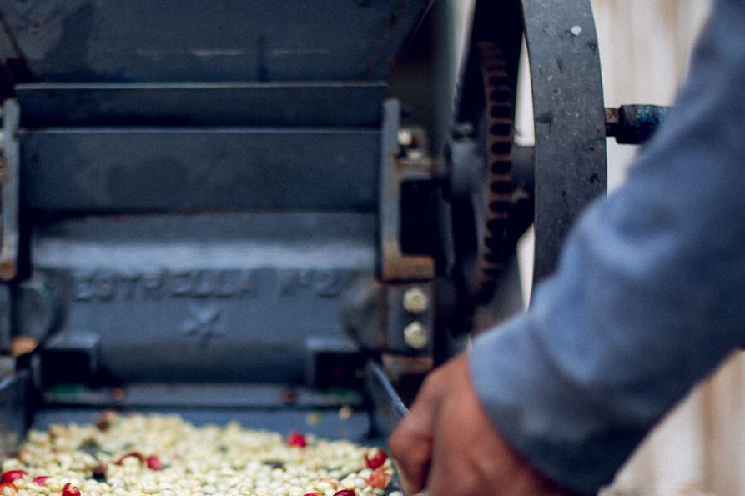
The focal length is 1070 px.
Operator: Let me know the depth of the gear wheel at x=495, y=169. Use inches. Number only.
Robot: 31.0
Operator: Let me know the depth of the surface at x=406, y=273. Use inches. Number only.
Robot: 34.3
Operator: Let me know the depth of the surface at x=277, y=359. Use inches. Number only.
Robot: 36.4
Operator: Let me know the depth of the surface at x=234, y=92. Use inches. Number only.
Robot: 35.4
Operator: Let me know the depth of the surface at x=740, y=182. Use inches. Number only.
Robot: 20.1
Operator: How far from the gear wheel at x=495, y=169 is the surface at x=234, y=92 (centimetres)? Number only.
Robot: 23.7
